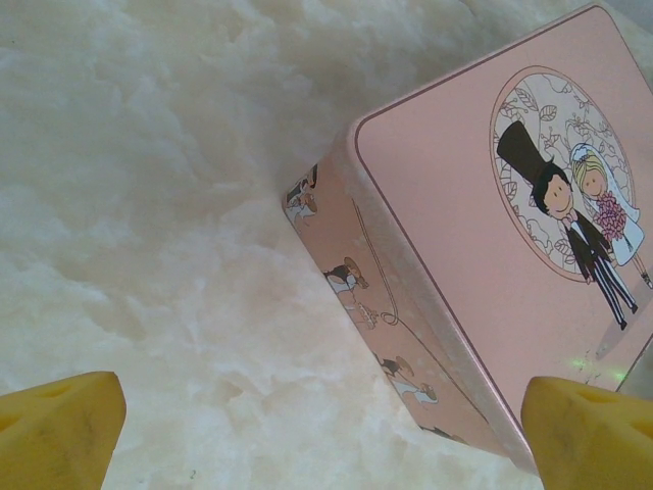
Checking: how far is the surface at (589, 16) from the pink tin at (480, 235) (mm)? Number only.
189
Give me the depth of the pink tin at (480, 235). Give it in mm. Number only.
176
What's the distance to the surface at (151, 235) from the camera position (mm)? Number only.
202
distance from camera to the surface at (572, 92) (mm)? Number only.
228
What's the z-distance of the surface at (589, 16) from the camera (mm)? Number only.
252
